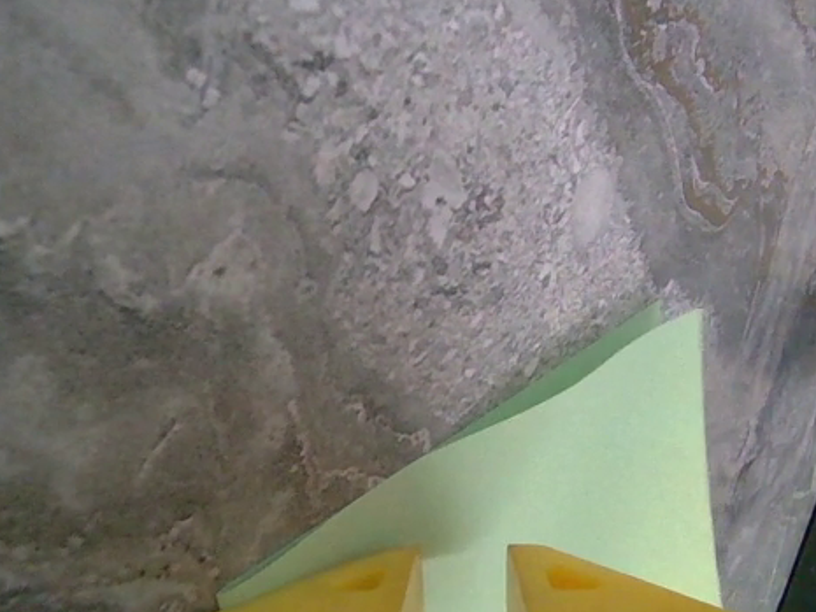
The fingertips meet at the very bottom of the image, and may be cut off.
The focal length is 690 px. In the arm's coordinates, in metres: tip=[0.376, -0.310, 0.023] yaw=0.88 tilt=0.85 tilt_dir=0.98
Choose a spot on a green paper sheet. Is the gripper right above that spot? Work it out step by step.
Green paper sheet: at (590, 472)
Where the gripper would land: (425, 562)
Gap right in the image ≈ 0.044 m
Gap up in the image ≈ -0.006 m, after correcting for the viewing angle (in raw pixels, the point is above the landing spot)
Image right, in the arm's axes = (cos(yaw), sin(yaw)) = (cos(0.88), sin(0.88)) = (0.637, 0.771)
Image up, in the arm's axes = (-sin(yaw), cos(yaw)) = (-0.771, 0.637)
Move = gap right × image right + gap up × image up = 0.044 × (0.637, 0.771) + (-0.006) × (-0.771, 0.637) = (0.033, 0.030) m
Goal = tip + move = (0.376, -0.310) + (0.033, 0.030) = (0.409, -0.280) m
Length of the move = √(0.033² + 0.030²) = 0.045 m
Lined up (within 0.02 m)? 0.045 ≥ 0.02, so no
